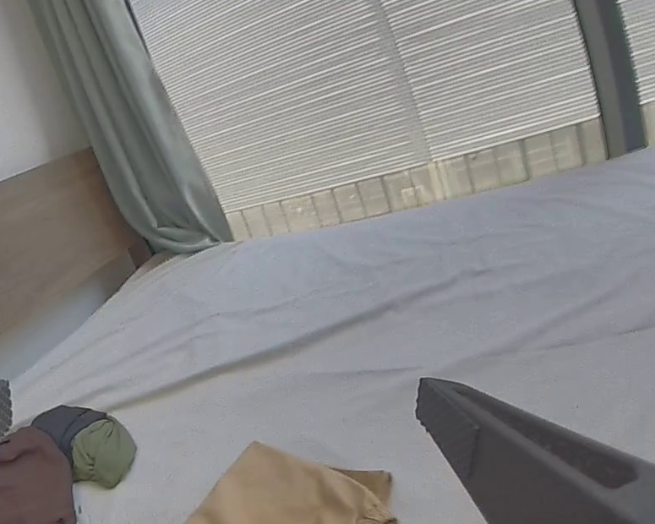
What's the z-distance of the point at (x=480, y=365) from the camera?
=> 0.659 meters
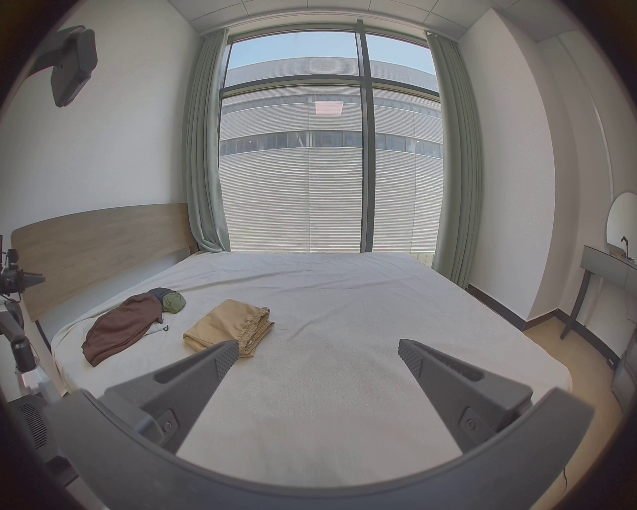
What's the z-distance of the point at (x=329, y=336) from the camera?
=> 0.501 meters
